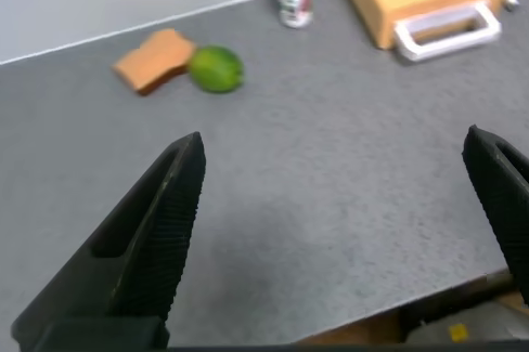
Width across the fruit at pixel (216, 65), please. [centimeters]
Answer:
7.8 centimeters
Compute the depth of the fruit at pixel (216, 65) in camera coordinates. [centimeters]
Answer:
49.3 centimeters
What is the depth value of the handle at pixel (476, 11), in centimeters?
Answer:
52.6 centimeters
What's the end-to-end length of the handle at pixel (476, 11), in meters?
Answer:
0.152 meters
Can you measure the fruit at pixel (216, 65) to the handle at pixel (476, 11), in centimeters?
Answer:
39.6 centimeters
